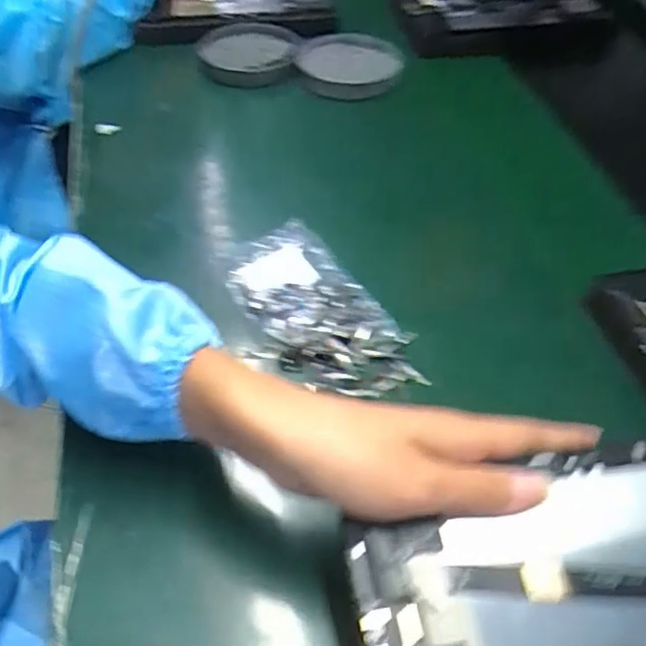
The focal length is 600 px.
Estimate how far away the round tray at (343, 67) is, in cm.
69.1
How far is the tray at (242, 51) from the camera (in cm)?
72.0
